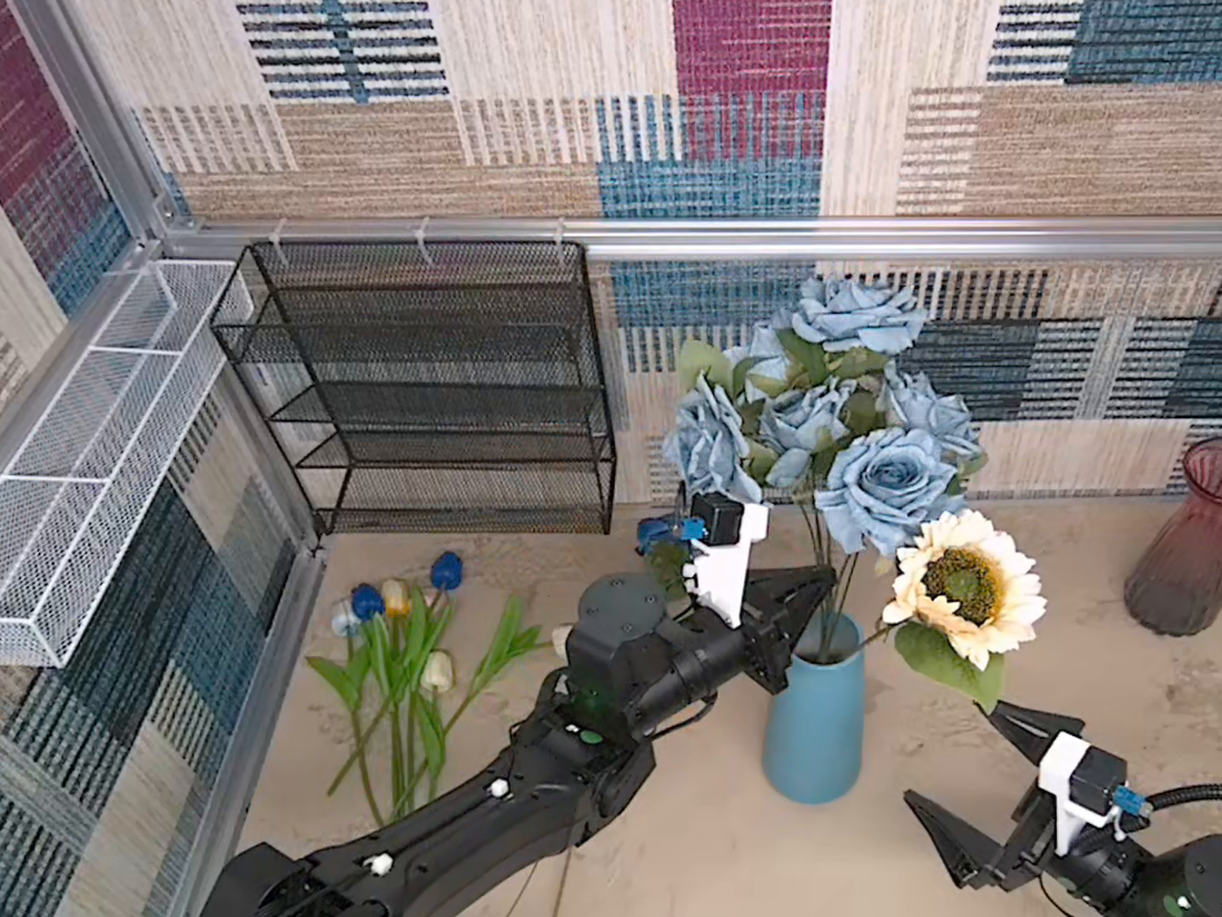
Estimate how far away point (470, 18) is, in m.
0.823
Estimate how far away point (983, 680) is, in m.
0.633
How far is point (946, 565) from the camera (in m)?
0.619
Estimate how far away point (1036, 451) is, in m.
1.234
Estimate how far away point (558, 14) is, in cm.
82.5
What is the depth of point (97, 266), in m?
0.888
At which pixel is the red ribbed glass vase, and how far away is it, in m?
(1181, 587), 1.069 m
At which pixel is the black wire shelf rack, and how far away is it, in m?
(407, 388), 1.121 m
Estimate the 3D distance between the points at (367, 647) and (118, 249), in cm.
44.5
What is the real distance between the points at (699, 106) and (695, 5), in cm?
8.4
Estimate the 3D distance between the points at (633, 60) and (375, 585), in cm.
61.4
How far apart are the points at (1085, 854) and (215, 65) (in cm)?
95.6
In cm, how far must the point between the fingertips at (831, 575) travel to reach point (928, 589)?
16.9
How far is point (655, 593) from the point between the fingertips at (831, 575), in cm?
18.6
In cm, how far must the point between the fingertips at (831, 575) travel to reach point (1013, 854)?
24.9
